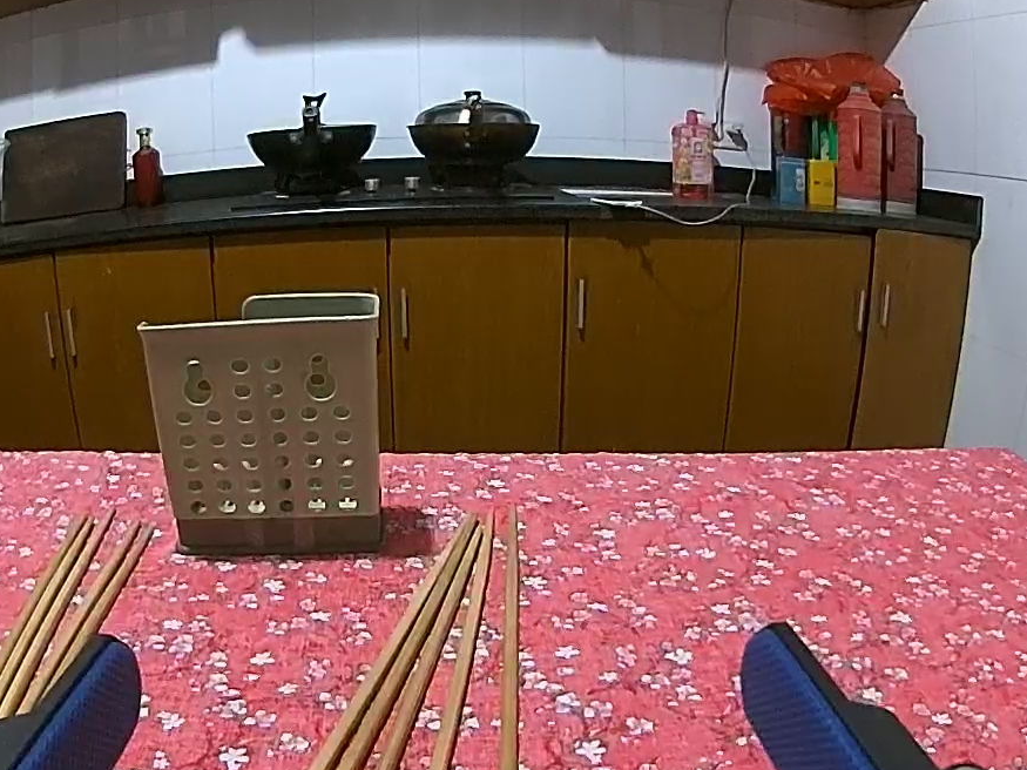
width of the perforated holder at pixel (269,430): 129 mm
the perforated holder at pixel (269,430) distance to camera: 395 mm
